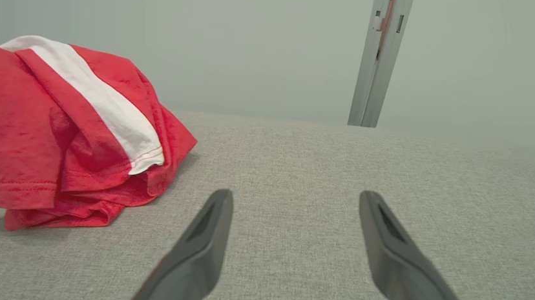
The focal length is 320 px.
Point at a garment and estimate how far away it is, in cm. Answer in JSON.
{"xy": [61, 149], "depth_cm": 23.5}
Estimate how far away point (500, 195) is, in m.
0.33
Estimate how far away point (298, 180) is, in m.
0.32
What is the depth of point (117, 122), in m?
0.25
